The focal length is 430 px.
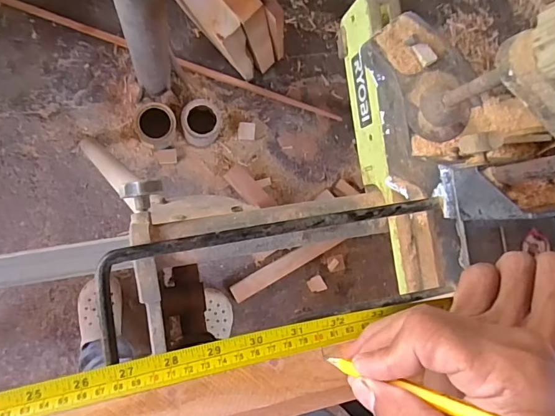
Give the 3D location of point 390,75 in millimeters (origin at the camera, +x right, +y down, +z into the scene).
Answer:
(101, -120, 394)

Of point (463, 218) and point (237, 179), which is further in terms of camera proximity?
point (237, 179)

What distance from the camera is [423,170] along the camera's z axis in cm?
36.7

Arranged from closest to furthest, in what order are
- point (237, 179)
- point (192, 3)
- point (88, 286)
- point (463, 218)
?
point (463, 218) → point (192, 3) → point (88, 286) → point (237, 179)

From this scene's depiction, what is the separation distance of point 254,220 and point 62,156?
0.874 meters

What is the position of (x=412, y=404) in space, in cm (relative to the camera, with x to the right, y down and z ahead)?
(6.2, 9.0, 20.1)

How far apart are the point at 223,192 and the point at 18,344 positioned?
26.32 inches

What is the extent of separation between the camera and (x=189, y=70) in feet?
3.840

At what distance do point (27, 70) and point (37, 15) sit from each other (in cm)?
14.7

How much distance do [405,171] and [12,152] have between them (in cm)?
104.0

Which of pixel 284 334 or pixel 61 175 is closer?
pixel 284 334

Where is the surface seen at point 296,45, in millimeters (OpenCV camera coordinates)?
(52, -472, 1244)

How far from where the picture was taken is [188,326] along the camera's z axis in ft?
1.561

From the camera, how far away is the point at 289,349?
25.5cm

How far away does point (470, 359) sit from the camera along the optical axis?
7.42 inches

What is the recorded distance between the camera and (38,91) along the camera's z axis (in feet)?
3.494

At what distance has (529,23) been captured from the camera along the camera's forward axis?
4.616ft

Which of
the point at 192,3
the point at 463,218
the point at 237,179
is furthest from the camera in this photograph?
the point at 237,179

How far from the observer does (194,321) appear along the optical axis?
477mm

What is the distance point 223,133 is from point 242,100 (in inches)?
4.60

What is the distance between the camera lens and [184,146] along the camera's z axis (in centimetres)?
115.9

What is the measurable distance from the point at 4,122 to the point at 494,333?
3.894 feet

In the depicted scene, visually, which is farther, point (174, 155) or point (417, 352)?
point (174, 155)
